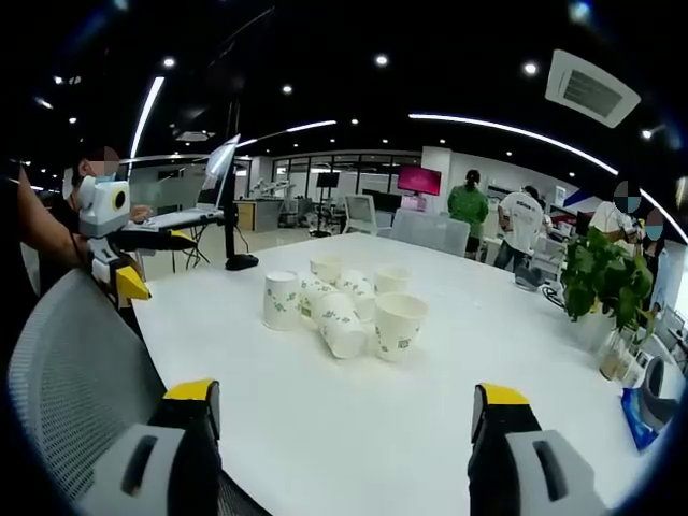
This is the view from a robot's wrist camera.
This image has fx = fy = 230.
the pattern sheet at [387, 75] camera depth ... Not found.
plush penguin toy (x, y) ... Not found.
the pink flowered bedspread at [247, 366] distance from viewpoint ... Not in frame.
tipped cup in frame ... Yes.
